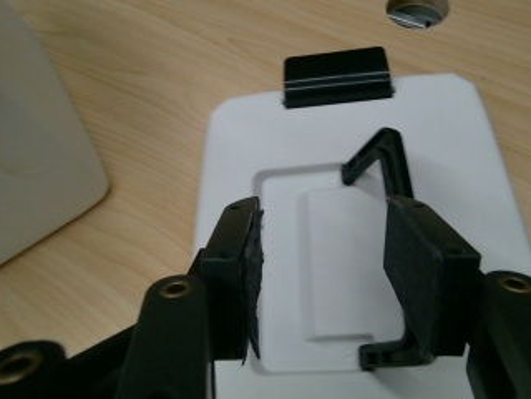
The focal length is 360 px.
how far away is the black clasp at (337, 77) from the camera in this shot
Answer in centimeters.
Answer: It's roughly 22.2 cm from the lens.
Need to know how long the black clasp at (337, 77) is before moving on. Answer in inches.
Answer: I make the black clasp at (337, 77) about 2.6 in.
